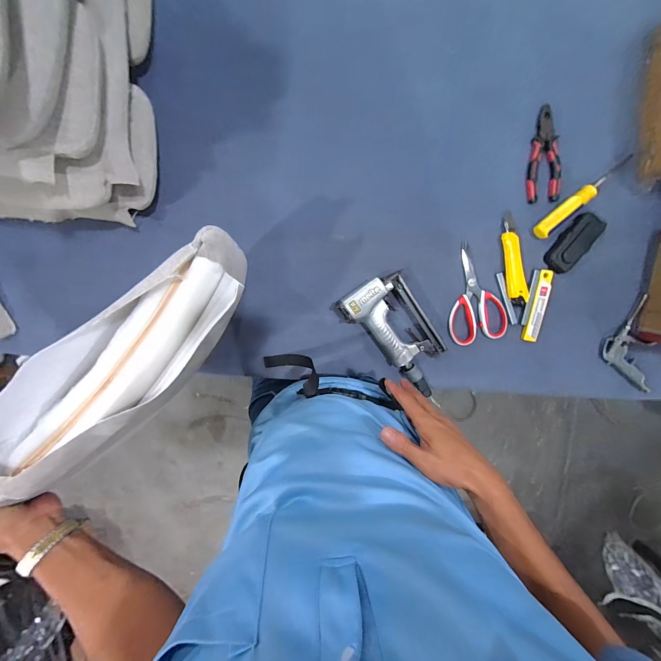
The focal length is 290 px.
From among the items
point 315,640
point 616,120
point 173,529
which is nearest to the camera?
point 315,640

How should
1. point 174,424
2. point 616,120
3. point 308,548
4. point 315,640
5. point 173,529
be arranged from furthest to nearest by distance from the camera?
point 173,529 > point 174,424 > point 616,120 > point 308,548 > point 315,640

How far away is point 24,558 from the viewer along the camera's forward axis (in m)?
0.333

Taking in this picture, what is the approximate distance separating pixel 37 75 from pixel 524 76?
688 millimetres

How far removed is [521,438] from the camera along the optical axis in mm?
1358

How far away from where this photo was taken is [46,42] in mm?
307

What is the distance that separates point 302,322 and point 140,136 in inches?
15.36

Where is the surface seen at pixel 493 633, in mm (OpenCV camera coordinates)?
(93, 173, 166)

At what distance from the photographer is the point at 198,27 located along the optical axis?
0.473m

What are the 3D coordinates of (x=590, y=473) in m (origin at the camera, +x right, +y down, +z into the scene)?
(1.294, 0.708, 1.442)

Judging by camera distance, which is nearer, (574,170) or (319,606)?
(319,606)

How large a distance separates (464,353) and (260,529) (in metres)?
0.476

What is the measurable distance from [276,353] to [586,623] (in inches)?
20.41

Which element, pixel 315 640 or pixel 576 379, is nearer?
pixel 315 640

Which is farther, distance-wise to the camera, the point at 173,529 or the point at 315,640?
the point at 173,529

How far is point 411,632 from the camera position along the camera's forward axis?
0.544ft

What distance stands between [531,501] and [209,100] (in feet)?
6.255

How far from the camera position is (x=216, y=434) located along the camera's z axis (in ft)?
4.580

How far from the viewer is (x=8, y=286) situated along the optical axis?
0.546 metres

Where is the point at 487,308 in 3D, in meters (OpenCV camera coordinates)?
(0.297, -0.042, 0.548)

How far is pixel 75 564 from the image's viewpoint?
0.339 meters

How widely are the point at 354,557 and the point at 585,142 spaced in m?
0.714

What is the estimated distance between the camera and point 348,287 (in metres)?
0.553
